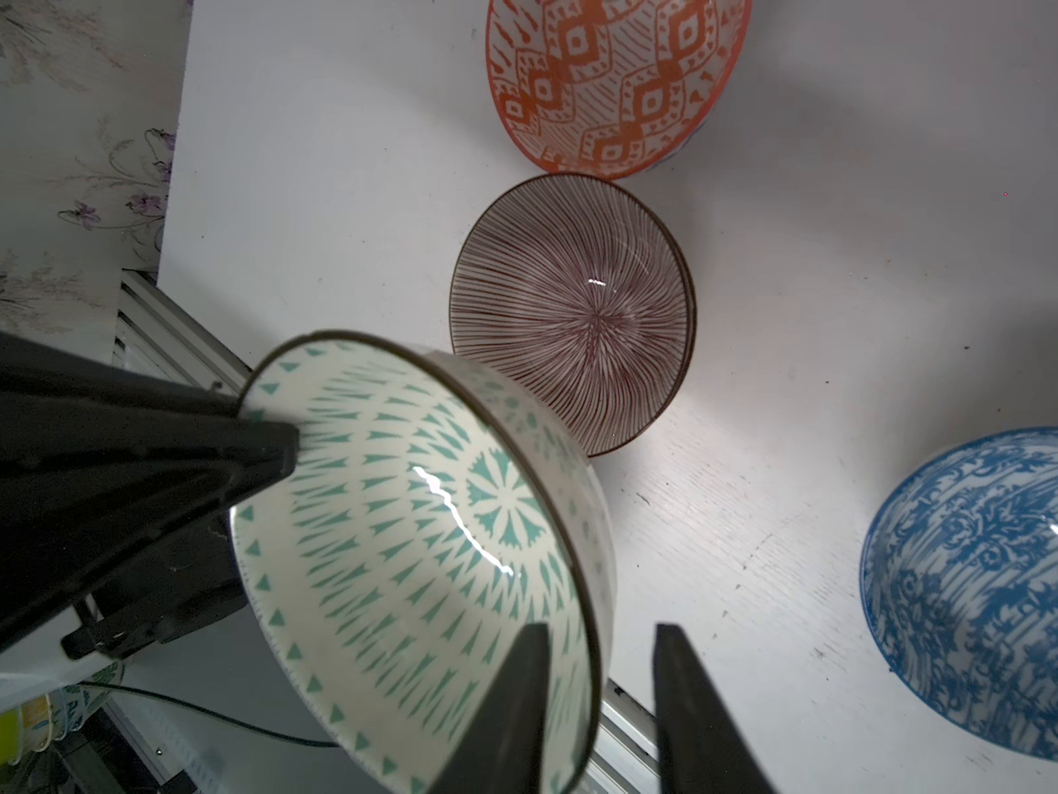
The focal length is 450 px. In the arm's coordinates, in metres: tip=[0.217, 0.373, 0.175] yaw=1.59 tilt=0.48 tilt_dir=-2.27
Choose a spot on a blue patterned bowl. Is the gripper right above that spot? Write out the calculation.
Blue patterned bowl: pixel (1044, 552)
Where the gripper would land: (592, 648)
Offset right in the picture ≈ 0.147 m
Offset up in the picture ≈ -0.027 m, ignoring height (the point only appears above the landing spot because of the viewpoint)
Picture right, in the arm's axes = (cos(yaw), sin(yaw)) = (cos(1.59), sin(1.59)) = (-0.019, 1.000)
Picture up, in the arm's axes = (-sin(yaw), cos(yaw)) = (-1.000, -0.019)
Move = offset right × picture right + offset up × picture up = 0.147 × (-0.019, 1.000) + (-0.027) × (-1.000, -0.019) = (0.024, 0.148) m
New position = tip + move = (0.217, 0.373) + (0.024, 0.148) = (0.241, 0.521) m
Distance to move = √(0.024² + 0.148²) = 0.150 m
Lined up (within 0.02 m)? 0.150 ≥ 0.02, so no
